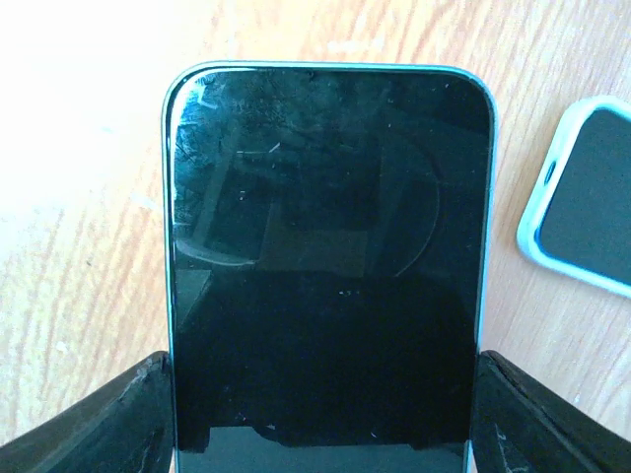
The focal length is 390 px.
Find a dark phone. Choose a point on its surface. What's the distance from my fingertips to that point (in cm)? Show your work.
Where the fingertips would meet: pixel (321, 366), depth ≈ 9.6 cm
Dark phone: pixel (586, 227), depth ≈ 17.3 cm
Ahead = object depth - fingertip depth = 17.3 - 9.6 = 7.7 cm
Right of the fingertips ≈ 12.1 cm
Down from the fingertips ≈ -3.6 cm
Straight-line distance = √(ahead² + right² + down²) = √(7.7² + 12.1² + (-3.6)²) = 14.8 cm
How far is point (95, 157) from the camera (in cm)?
13.7
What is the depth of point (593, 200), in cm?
17.1
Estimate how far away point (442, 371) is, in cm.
8.7
